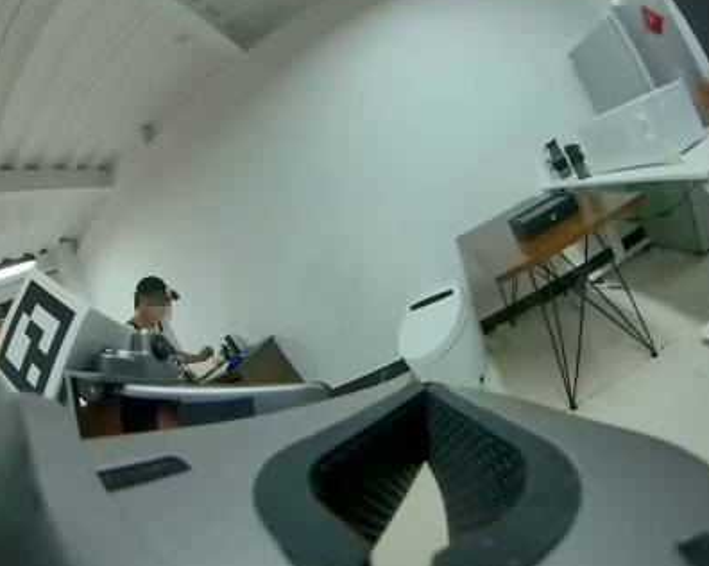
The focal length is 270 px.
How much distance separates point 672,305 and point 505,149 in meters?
1.326

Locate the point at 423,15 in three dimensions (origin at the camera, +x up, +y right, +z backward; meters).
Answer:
(1.764, 0.349, -1.258)

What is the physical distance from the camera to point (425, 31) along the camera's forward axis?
1291 mm

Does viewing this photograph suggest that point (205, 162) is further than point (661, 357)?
Yes

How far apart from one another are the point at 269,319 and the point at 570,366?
2029mm

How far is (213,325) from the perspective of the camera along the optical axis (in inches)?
91.75

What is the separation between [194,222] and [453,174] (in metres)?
2.008

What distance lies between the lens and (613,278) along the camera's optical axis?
1234 mm

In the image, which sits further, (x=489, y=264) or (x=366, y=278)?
(x=366, y=278)

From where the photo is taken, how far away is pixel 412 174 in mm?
1585

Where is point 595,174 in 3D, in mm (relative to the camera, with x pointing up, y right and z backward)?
(514, 1132, -899)

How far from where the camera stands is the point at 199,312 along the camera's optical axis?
91.97 inches

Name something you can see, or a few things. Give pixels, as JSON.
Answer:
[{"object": "person", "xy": [158, 316]}]

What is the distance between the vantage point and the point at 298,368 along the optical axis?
2.224 metres

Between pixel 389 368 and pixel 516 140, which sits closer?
pixel 516 140

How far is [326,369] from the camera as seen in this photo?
7.077 ft

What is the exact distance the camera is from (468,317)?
53.39 inches

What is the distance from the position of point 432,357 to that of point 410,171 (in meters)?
1.122
